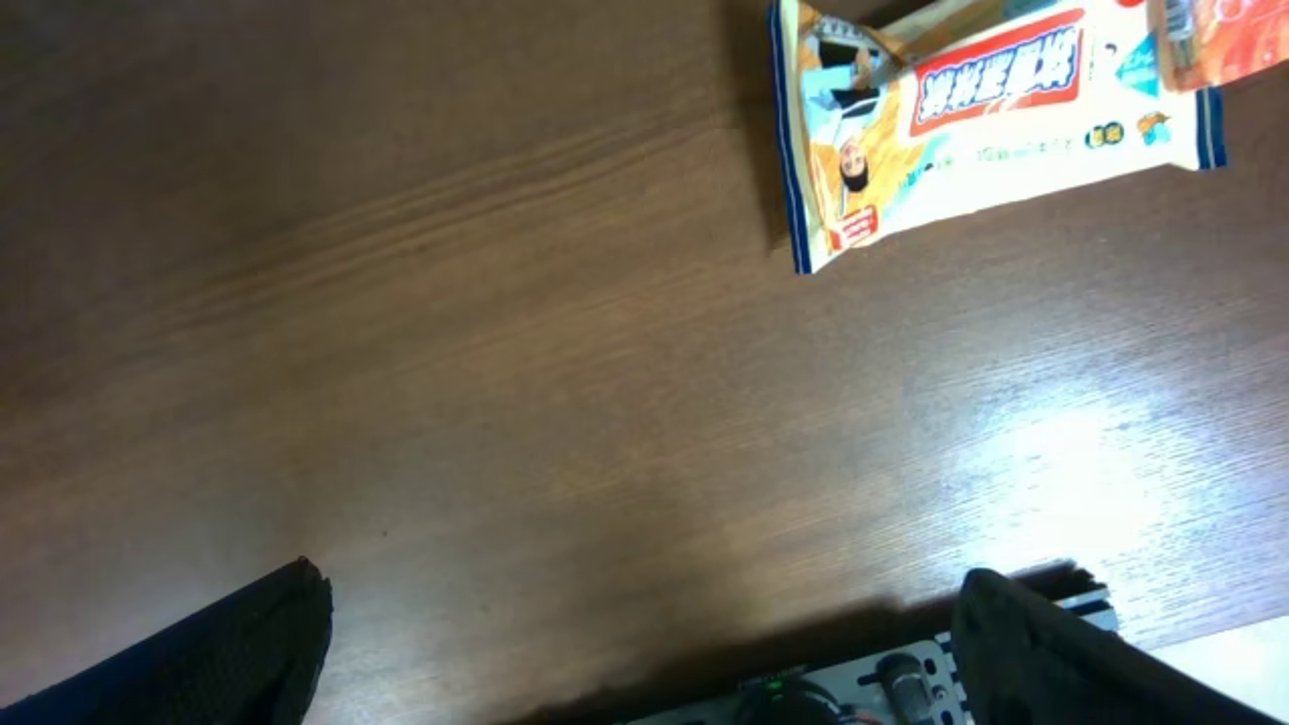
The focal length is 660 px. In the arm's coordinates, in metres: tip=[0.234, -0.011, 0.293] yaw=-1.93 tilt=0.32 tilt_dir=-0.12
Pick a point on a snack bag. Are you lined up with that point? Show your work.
Snack bag: at (941, 123)
Where the gripper would land: (681, 362)
Gap right in the image ≈ 0.130 m
Gap up in the image ≈ 0.129 m
Image right, in the arm's axes = (cos(yaw), sin(yaw)) = (cos(-1.93), sin(-1.93)) = (-0.352, -0.936)
Image up, in the arm's axes = (-sin(yaw), cos(yaw)) = (0.936, -0.352)
Move = gap right * image right + gap up * image up = 0.130 * (-0.352, -0.936) + 0.129 * (0.936, -0.352) = (0.075, -0.167) m
Target = tip + move = (0.234, -0.011) + (0.075, -0.167) = (0.309, -0.178) m
Length of the move = sqrt(0.075^2 + (-0.167)^2) = 0.183 m
Lined up (within 0.02 m)? 0.183 >= 0.02, so no
